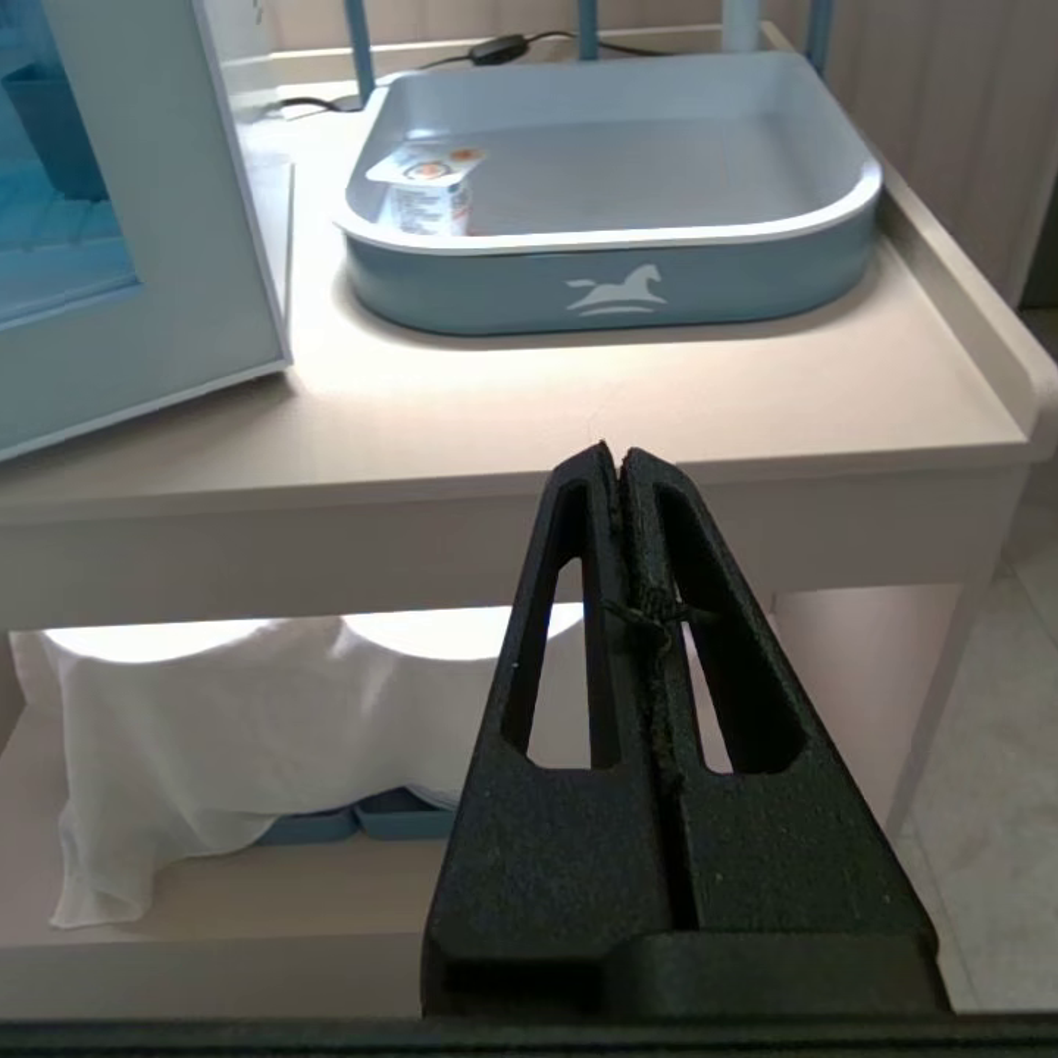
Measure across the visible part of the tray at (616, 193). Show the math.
True span ~ 32.6 cm
Opposite edges: (335, 209), (880, 178)
Apparent span = sqrt((880 - 335)**2 + (209 - 178)**2) = 546 px
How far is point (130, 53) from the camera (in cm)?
40.3
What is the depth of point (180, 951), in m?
0.830
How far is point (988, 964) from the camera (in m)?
1.152
